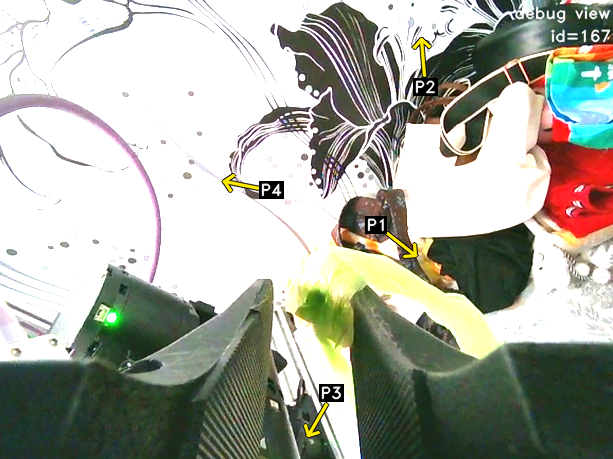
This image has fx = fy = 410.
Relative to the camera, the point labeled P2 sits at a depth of twenty-eight inches.
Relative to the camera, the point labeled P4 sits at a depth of twenty-eight inches.
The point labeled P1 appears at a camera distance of twenty-nine inches.
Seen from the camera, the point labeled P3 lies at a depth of twenty-seven inches.
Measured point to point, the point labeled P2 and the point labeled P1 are fifteen inches apart.
